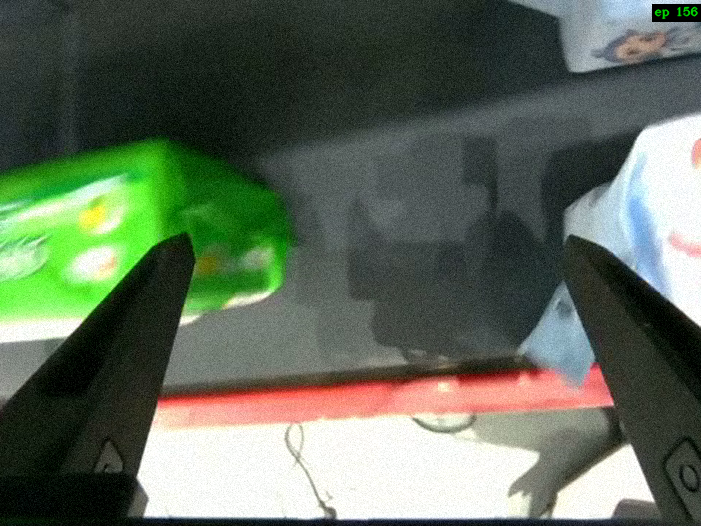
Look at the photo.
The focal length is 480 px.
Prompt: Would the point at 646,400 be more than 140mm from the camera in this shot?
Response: no

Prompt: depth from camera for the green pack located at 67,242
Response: 190mm

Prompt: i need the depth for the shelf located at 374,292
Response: 253mm

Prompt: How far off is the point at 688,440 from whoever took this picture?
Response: 79mm

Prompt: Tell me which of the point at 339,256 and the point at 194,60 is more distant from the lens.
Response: the point at 194,60

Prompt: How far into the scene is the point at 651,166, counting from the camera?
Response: 135mm

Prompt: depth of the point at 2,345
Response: 313mm

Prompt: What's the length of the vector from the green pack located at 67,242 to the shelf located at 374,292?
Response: 143mm

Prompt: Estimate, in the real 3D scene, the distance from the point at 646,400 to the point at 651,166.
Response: 75mm

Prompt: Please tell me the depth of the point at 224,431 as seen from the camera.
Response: 280mm

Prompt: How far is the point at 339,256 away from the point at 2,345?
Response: 238mm

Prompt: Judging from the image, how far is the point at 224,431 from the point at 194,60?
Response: 238mm

